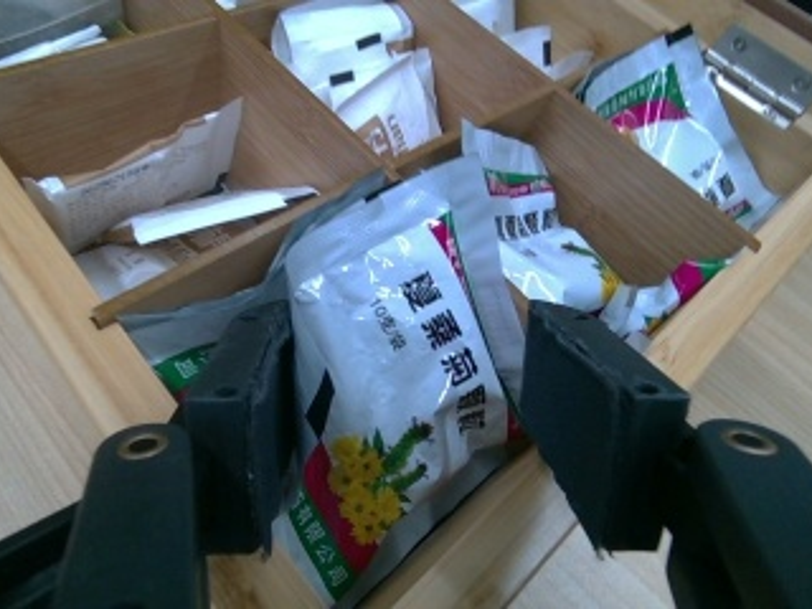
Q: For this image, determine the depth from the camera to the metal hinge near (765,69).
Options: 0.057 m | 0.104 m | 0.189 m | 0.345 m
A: 0.189 m
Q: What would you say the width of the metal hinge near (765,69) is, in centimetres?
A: 1.9 cm
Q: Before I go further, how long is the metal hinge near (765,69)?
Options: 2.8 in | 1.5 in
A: 1.5 in
